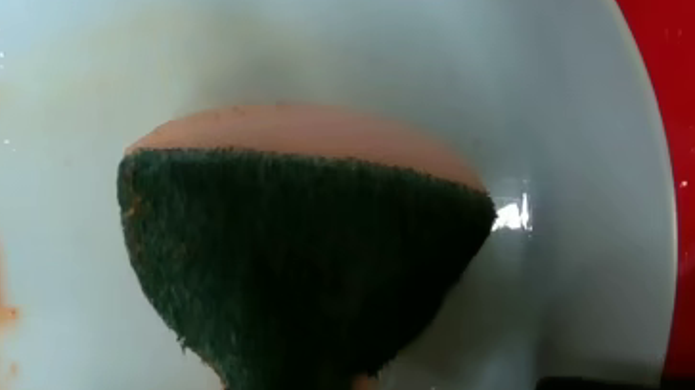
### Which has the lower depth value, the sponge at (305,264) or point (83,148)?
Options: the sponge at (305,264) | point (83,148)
the sponge at (305,264)

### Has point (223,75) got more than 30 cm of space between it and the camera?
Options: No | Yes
No

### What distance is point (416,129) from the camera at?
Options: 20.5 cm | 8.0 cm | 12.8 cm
12.8 cm

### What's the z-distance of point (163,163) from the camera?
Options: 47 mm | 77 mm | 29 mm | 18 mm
77 mm

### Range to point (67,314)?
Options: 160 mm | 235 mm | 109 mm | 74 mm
109 mm

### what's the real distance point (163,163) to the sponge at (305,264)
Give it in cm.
2.2 cm

